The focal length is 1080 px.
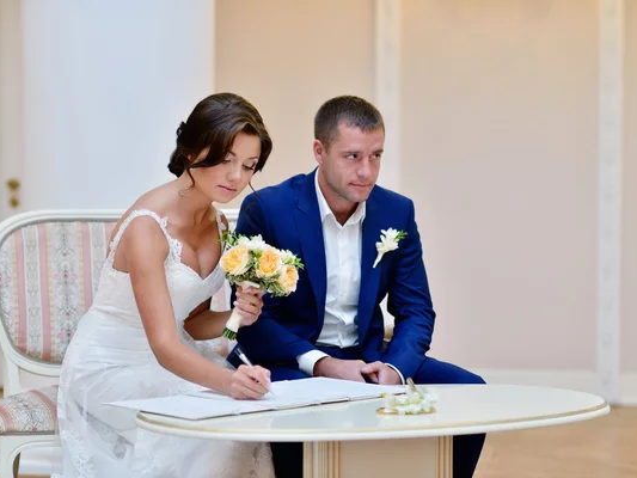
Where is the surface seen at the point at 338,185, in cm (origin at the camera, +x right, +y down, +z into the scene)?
(6, -17, 340)

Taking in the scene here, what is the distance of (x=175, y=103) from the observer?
15.2ft

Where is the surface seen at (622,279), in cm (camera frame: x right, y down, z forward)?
(194, 26, 691)

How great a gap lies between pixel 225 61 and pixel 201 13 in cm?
229

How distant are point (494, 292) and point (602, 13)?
189 cm

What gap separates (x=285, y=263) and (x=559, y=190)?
442 cm

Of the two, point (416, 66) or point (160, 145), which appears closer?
point (160, 145)

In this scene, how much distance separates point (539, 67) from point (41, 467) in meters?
4.12

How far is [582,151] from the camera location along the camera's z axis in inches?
271

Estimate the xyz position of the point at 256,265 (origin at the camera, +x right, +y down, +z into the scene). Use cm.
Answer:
(-16, 7, 276)

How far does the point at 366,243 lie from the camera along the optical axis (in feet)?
11.5

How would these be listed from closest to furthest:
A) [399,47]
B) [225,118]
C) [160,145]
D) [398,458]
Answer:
[398,458] < [225,118] < [160,145] < [399,47]

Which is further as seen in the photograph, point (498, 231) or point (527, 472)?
point (498, 231)

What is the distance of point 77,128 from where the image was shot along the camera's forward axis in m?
4.52

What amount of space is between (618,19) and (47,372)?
179 inches

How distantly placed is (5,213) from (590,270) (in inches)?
151

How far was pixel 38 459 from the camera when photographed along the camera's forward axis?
171 inches

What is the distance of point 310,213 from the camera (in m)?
3.49

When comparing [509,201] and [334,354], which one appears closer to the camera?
[334,354]

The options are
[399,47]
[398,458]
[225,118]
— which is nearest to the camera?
[398,458]

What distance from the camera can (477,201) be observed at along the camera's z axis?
273 inches

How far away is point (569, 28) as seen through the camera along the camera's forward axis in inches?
270

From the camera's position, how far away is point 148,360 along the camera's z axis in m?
3.25
